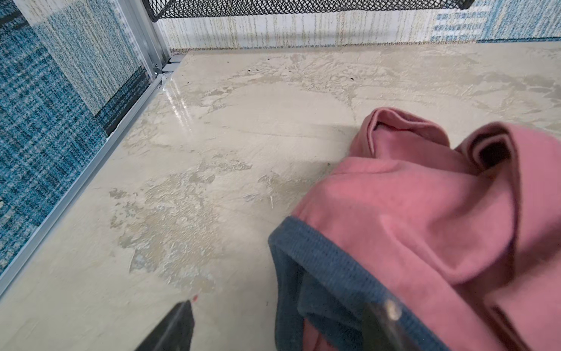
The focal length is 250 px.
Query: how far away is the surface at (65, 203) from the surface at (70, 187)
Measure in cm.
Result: Somewhere around 2.4 cm.
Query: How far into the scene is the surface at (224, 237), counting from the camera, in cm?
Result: Estimated at 20.0 cm.
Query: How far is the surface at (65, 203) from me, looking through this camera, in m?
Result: Close to 0.294 m.
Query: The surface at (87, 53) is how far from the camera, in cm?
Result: 32.9 cm.
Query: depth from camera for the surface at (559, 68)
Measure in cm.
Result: Around 29.5 cm.
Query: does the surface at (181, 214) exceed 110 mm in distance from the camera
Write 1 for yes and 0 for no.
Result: 1
